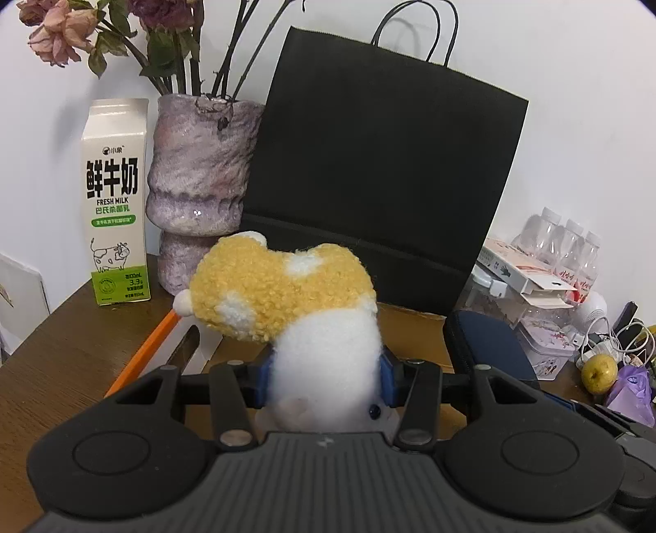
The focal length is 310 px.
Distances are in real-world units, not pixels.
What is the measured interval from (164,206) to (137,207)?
31 mm

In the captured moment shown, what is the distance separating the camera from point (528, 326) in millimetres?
372

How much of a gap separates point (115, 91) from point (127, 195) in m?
0.253

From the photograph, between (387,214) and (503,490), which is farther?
(387,214)

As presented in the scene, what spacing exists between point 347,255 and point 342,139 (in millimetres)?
161

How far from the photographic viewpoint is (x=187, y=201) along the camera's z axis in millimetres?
284

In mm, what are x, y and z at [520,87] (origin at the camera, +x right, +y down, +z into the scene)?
(276, -263, 308)

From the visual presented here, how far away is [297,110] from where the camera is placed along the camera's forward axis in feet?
0.849

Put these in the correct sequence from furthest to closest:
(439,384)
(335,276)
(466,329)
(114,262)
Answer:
(114,262) > (466,329) > (335,276) > (439,384)

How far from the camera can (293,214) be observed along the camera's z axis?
30.2 centimetres

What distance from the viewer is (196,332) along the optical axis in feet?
0.839

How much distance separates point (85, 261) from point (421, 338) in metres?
0.612

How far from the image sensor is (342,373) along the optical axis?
0.111 m

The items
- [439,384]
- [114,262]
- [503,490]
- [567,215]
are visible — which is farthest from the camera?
[567,215]

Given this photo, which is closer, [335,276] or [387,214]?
[335,276]

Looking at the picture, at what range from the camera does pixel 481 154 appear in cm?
25.5

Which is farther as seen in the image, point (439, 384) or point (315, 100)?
point (315, 100)

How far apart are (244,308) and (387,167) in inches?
8.10

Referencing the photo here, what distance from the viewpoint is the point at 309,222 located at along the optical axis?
30.5cm

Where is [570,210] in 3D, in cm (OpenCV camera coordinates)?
(40.5, -10.4, 38.0)

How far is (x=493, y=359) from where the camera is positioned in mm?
160

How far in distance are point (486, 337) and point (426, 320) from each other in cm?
14.5

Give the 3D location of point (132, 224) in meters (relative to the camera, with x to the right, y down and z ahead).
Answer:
(-0.207, -0.052, 0.277)
